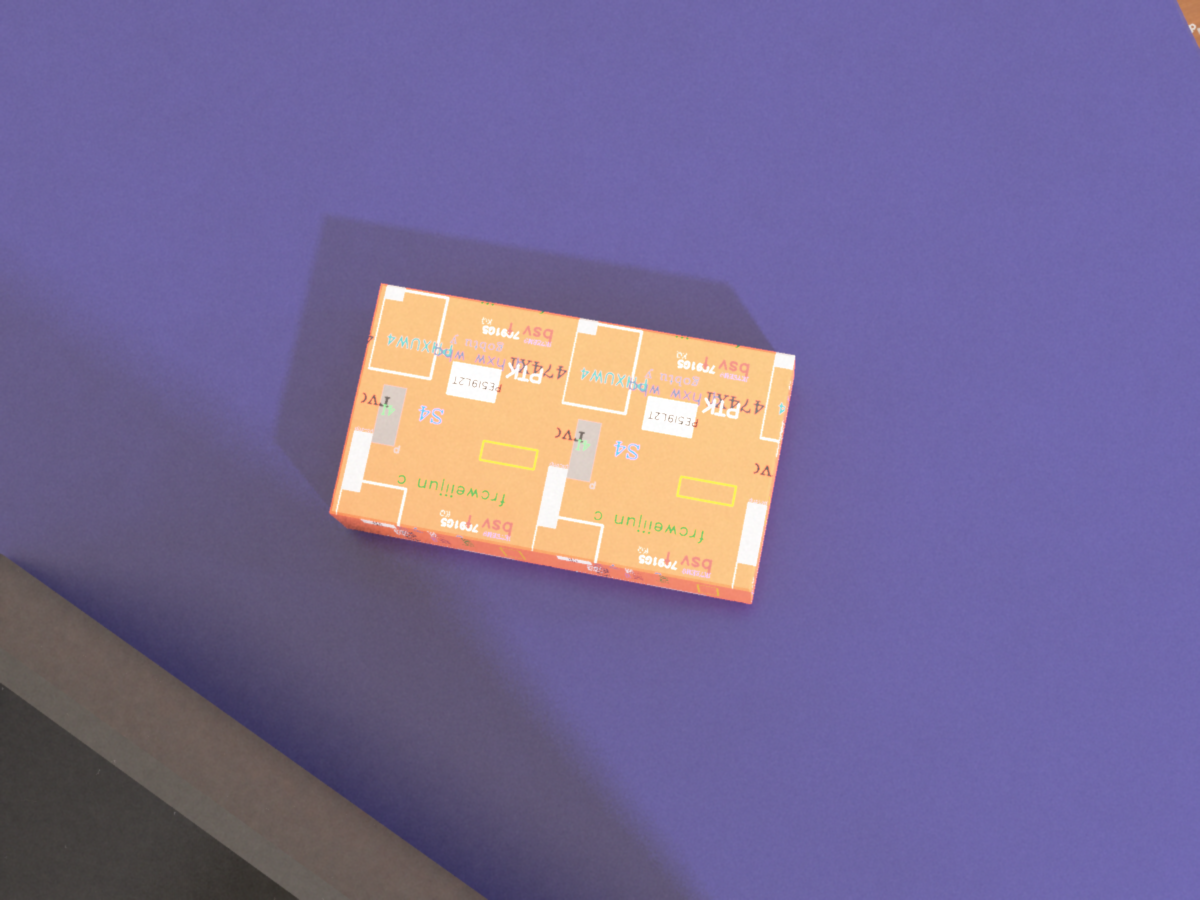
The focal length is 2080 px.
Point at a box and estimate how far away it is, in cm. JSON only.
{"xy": [565, 442], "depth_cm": 68.3}
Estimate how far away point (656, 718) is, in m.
0.694
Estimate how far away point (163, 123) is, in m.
0.751
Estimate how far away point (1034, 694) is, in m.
0.686
